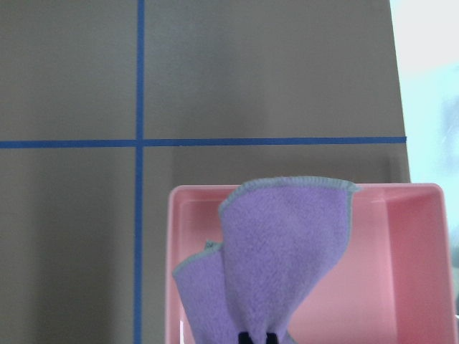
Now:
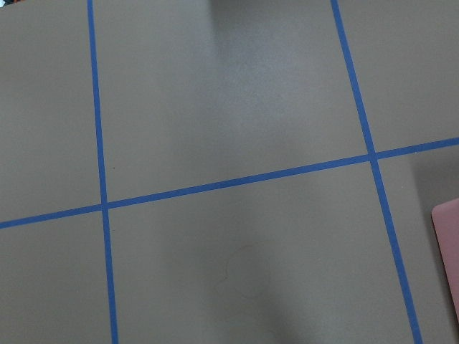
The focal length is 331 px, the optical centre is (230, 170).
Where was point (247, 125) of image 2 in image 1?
[13, 86]
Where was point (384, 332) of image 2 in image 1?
[108, 318]
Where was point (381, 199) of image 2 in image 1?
[137, 186]
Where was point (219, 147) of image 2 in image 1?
out of view
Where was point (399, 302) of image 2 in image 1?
[130, 289]
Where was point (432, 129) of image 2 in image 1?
[201, 126]
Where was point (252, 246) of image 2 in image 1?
out of view
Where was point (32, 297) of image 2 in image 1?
out of view
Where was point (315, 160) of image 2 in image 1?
[80, 137]
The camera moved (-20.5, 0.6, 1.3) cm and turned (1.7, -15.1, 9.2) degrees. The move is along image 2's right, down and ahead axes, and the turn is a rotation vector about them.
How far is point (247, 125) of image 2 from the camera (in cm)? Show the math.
In image 1: (13, 86)
Lens distortion: small
Without the rotation = (13, 86) rotated by (-1.7, 15.1, -9.2) degrees = (114, 131)
Shift in x = 114 − 247 = -133 px
Pixels from centre = 114 − 230 = -116 px
Depth = (focal length × move right − pixels from centre × move ahead) / shift = (331 × (-20.5) − (-116) × 1.3) / (-133) = (-6785.5 − (-150.8)) / (-133) = -6634.7 / (-133) = 49.9 cm
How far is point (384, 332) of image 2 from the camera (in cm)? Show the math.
In image 1: (108, 318)
Lens distortion: small
Without the rotation = (108, 318) rotated by (-1.7, 15.1, -9.2) degrees = (223, 332)
Shift in x = 223 − 384 = -161 px
Pixels from centre = 223 − 230 = -7 px
Depth = (focal length × move right − pixels from centre × move ahead) / shift = (331 × (-20.5) − (-7) × 1.3) / (-161) = (-6785.5 − (-9.1)) / (-161) = -6776.4 / (-161) = 42.1 cm
